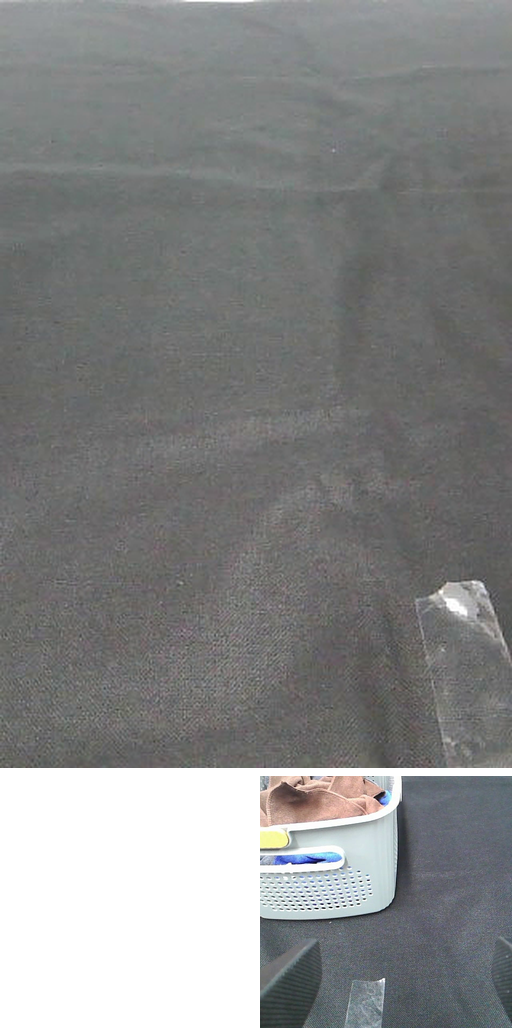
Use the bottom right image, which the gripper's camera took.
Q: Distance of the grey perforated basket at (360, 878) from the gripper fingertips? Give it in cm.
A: about 24.5 centimetres
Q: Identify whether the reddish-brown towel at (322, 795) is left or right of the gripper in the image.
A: left
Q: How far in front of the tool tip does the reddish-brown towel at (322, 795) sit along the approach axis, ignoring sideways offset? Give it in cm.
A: about 37.9 centimetres
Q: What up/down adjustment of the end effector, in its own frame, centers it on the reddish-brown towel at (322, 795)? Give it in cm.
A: 5.9 centimetres up
